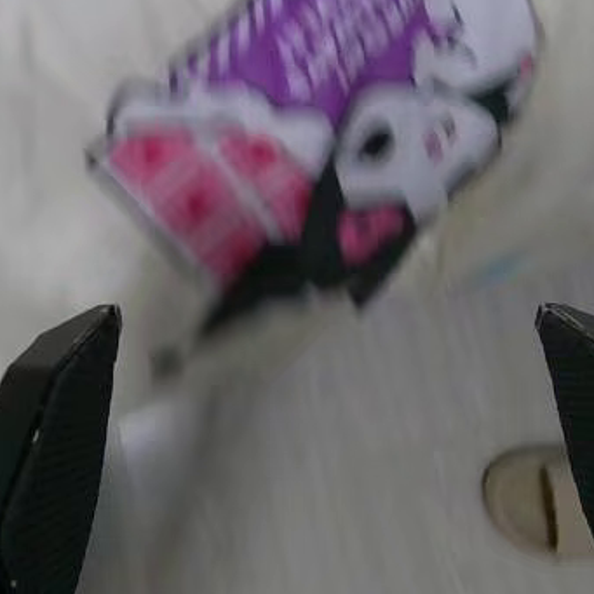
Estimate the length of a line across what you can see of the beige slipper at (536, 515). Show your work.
True size ≈ 9.8 cm
Edge pixels: (516, 449), (549, 554)
Size in pixels = √((549 − 516)² + (554 − 449)²) = 110 px
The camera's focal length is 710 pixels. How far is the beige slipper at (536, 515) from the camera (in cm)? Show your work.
Depth = focal length × true size ÷ size in pixels = 710 × 9.8 ÷ 110 = 63.3 cm
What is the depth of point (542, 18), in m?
0.339
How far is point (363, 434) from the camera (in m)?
0.667
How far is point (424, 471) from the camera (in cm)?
67.0
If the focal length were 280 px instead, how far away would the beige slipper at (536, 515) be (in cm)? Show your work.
Depth = focal length × true size ÷ size in pixels = 280 × 9.8 ÷ 110 = 24.9 cm
